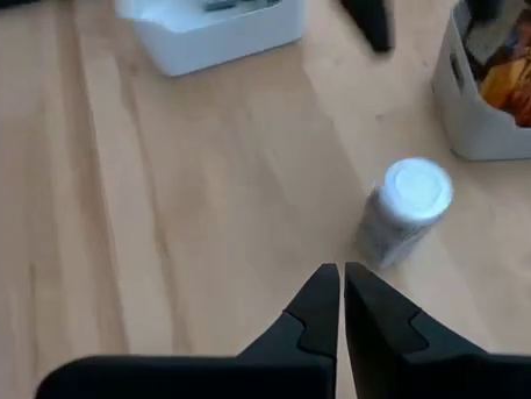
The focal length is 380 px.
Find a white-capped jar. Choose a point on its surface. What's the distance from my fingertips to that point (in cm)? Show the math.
Where the fingertips would meet: at (339, 275), depth ≈ 10.9 cm
White-capped jar: at (408, 204), depth ≈ 23.7 cm
Ahead = object depth - fingertip depth = 23.7 - 10.9 = 12.8 cm
Right of the fingertips ≈ 5.6 cm
Down from the fingertips ≈ -2.3 cm
Distance = sqrt(ahead^2 + right^2 + down^2) = sqrt(12.8^2 + 5.6^2 + (-2.3)^2) = 14.2 cm
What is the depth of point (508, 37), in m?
0.304
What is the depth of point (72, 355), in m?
0.298
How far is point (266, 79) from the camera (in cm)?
41.5
